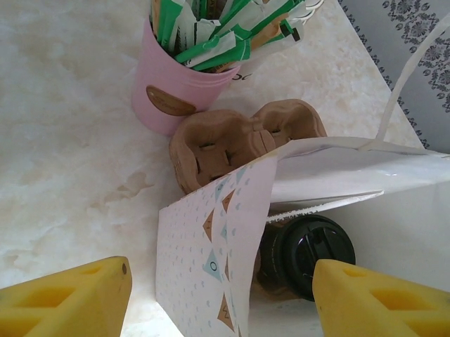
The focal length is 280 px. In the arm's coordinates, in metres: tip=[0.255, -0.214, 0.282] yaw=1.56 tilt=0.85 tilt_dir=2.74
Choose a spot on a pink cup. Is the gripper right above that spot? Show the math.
Pink cup: pixel (171, 91)
Spot straight below the gripper: (132, 263)
Error right in the image ≈ 0.009 m
Error up in the image ≈ 0.169 m
Image right, in the arm's axes = (cos(yaw), sin(yaw)) = (cos(1.56), sin(1.56)) = (0.011, 1.000)
Image up, in the arm's axes = (-sin(yaw), cos(yaw)) = (-1.000, 0.011)
Move = error right × image right + error up × image up = 0.009 × (0.011, 1.000) + 0.169 × (-1.000, 0.011) = (-0.169, 0.011) m
Target = tip + move = (0.255, -0.214) + (-0.169, 0.011) = (0.086, -0.203) m
Length of the move = √((-0.169)² + 0.011²) = 0.169 m
Lined up (within 0.02 m)? 0.169 ≥ 0.02, so no
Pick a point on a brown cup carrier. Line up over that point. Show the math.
Brown cup carrier: pixel (216, 142)
Spot straight below the gripper: (132, 263)
Error right in the image ≈ 0.086 m
Error up in the image ≈ 0.153 m
Image right, in the arm's axes = (cos(yaw), sin(yaw)) = (cos(1.56), sin(1.56)) = (0.011, 1.000)
Image up, in the arm's axes = (-sin(yaw), cos(yaw)) = (-1.000, 0.011)
Move = error right × image right + error up × image up = 0.086 × (0.011, 1.000) + 0.153 × (-1.000, 0.011) = (-0.152, 0.088) m
Target = tip + move = (0.255, -0.214) + (-0.152, 0.088) = (0.103, -0.126) m
Length of the move = √((-0.152)² + 0.088²) = 0.176 m
Lined up to begin with (within 0.02 m)? 0.176 ≥ 0.02, so no
